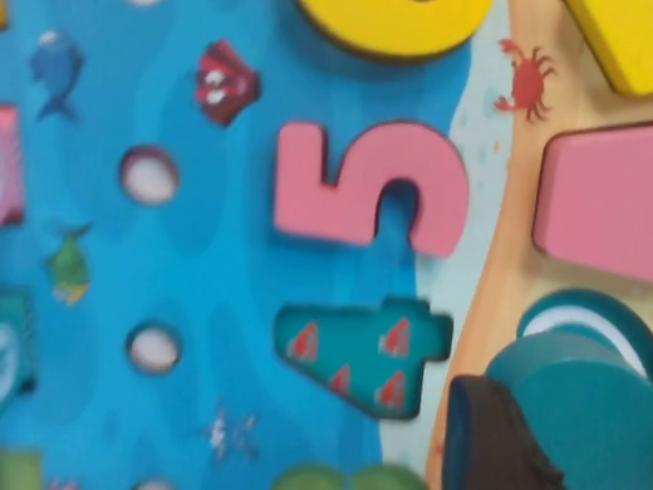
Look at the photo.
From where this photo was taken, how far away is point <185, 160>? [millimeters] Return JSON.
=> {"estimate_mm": 155}
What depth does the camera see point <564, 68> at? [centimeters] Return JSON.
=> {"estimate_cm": 14.8}
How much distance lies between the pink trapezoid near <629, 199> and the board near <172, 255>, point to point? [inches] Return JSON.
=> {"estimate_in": 3.6}
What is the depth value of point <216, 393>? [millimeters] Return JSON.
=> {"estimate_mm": 167}
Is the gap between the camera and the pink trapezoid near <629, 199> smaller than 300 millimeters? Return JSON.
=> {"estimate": true}
